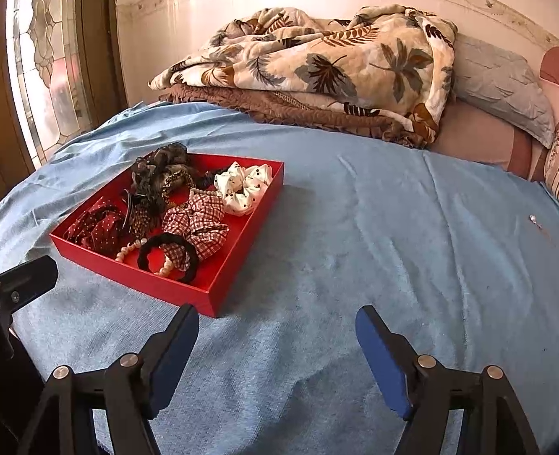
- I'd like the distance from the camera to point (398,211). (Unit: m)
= 0.330
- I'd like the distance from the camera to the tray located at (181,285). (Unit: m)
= 0.183
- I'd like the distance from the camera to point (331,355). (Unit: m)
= 0.175
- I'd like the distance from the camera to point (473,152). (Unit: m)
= 0.515
